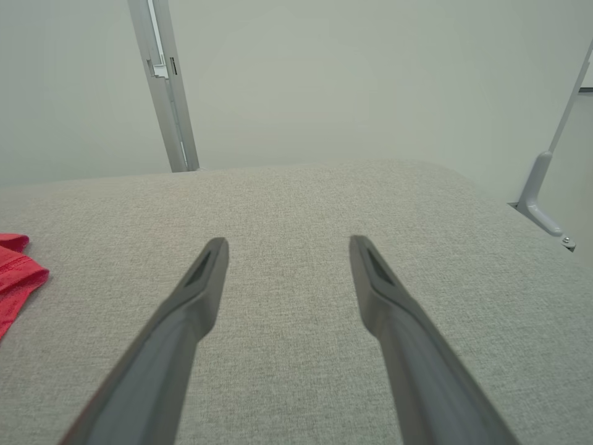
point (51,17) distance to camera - 56.2 centimeters.
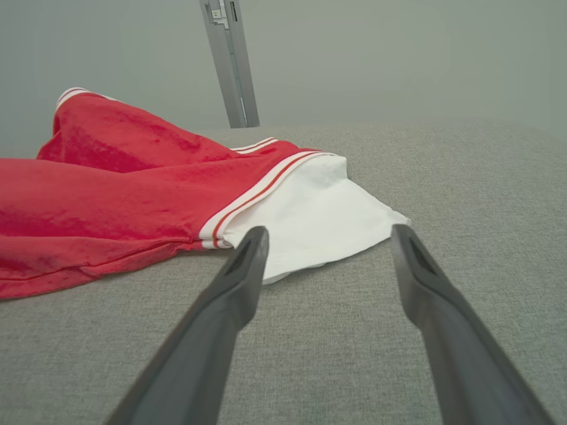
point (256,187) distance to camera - 25.9 centimeters.
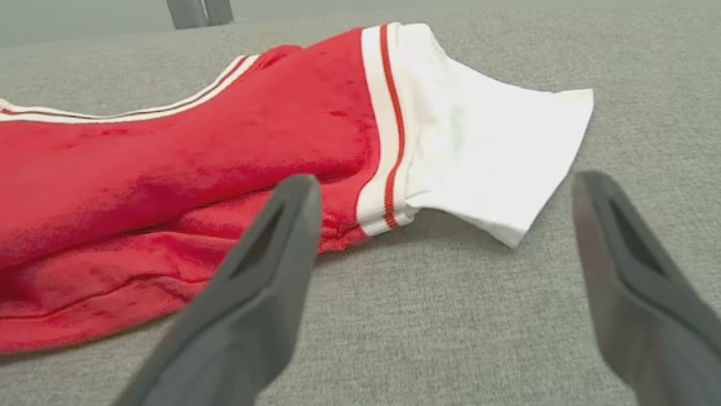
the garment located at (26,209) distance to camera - 24.2 centimeters.
